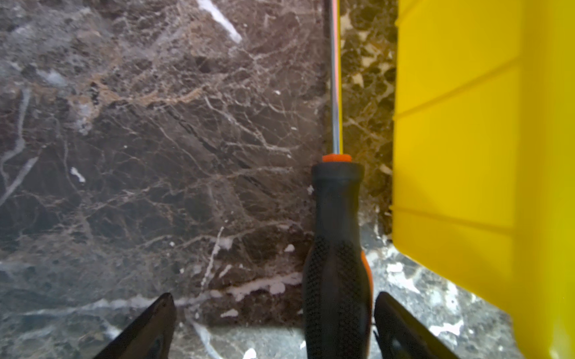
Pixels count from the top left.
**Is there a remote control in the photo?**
No, there is no remote control in view.

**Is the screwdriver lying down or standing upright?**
Lying down

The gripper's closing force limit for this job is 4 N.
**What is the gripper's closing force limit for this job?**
4 N

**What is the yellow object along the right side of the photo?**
A plastic bin

**Camera distance of the screwdriver at (x=336, y=260) in cm? Roughly is fine. Answer in JSON.**
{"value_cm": 9}

**Depth-wise, which is further back, point (x=31, y=160) or the bin at (x=476, y=158)? Answer in JSON.**
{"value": "point (x=31, y=160)"}

